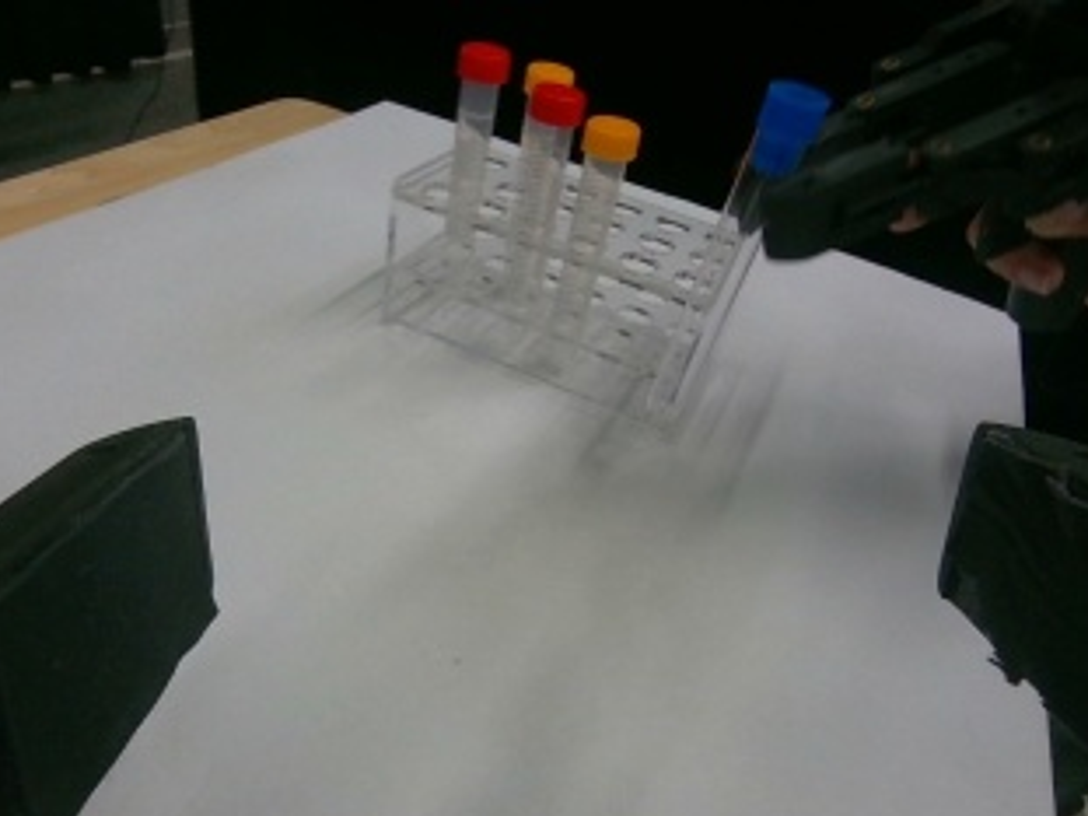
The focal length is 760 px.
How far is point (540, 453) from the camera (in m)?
0.320
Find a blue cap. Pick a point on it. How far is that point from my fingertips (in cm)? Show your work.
Where the fingertips would meet: pixel (573, 465), depth ≈ 11.2 cm
Blue cap: pixel (788, 120), depth ≈ 19.7 cm
Ahead = object depth − fingertip depth = 19.7 − 11.2 = 8.5 cm
Right of the fingertips ≈ 6.4 cm
Down from the fingertips ≈ -8.5 cm
Distance = √(ahead² + right² + down²) = √(8.5² + 6.4² + (-8.5)²) = 13.6 cm
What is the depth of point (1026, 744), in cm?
24.5
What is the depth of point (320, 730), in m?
0.213
